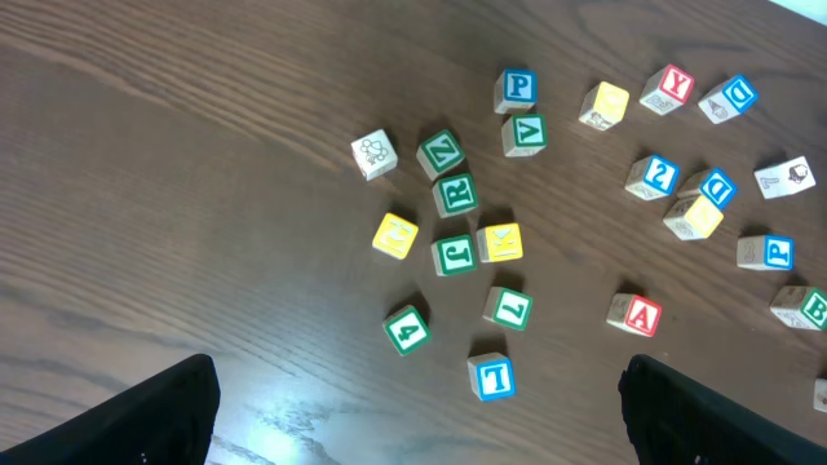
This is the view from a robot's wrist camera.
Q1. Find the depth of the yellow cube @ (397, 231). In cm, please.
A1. 35.1

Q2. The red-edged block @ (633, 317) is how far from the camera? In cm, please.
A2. 36.8

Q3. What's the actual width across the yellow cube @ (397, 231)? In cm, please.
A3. 3.0

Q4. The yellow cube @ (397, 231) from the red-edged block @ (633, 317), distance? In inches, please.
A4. 8.7

